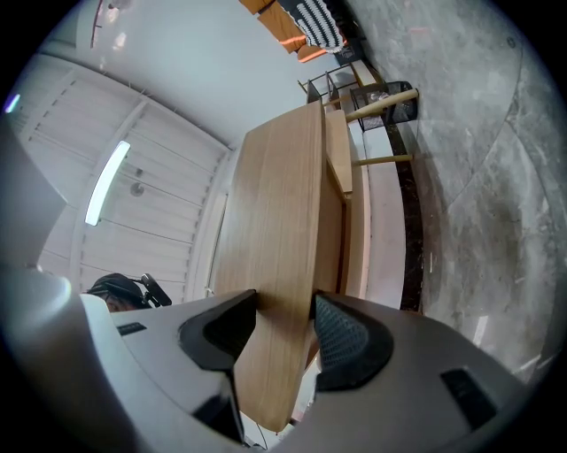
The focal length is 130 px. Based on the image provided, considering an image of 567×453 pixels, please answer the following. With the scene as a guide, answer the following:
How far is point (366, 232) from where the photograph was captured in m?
0.701

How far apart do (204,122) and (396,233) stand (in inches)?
128.08

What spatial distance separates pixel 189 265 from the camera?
207.4cm

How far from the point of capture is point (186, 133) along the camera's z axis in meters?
1.921

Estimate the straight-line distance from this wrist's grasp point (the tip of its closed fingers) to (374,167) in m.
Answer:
0.992

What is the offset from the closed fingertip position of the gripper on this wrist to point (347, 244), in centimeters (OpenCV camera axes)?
(15.6, -1.0, 20.1)

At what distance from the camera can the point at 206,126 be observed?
79.56 inches

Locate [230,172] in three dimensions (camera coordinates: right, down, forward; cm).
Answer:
(-104.1, -102.3, 226.9)

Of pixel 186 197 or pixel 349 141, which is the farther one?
pixel 186 197

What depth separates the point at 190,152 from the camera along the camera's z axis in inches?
81.41

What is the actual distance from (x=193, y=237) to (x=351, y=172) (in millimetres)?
2722

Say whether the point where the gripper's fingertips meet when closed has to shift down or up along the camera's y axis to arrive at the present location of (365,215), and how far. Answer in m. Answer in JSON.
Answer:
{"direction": "up", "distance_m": 0.121}

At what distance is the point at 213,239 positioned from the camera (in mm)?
2213

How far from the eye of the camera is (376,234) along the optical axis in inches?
26.18

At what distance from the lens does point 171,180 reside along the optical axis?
1.842 meters

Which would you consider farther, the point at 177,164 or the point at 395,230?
the point at 177,164

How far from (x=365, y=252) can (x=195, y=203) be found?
275.0cm

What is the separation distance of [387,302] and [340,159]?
717 mm

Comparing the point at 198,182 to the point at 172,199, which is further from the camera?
the point at 198,182

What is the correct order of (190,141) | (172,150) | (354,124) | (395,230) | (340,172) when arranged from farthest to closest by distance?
(190,141) → (172,150) → (354,124) → (395,230) → (340,172)

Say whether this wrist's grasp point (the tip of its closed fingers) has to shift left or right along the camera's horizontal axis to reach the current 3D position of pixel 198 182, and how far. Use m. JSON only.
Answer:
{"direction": "left", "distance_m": 1.720}

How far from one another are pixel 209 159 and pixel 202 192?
737 millimetres

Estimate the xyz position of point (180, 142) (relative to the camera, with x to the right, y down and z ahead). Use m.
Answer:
(-2.013, -1.594, 1.869)

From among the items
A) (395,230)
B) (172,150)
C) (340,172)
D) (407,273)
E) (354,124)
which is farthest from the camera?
(172,150)

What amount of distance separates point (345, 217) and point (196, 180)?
2836mm

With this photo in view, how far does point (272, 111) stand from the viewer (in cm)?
167.9

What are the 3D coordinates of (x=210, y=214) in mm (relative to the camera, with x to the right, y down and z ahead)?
(-1391, -226, 2228)
